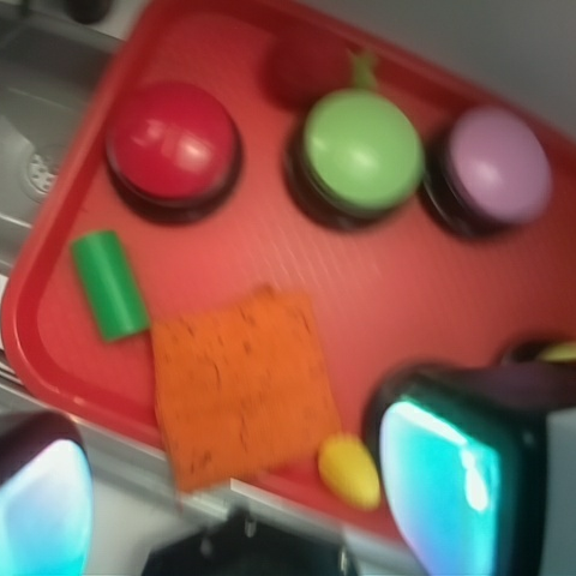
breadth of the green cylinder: 2.8 centimeters
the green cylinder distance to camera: 22.0 centimeters
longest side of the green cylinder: 6.1 centimeters
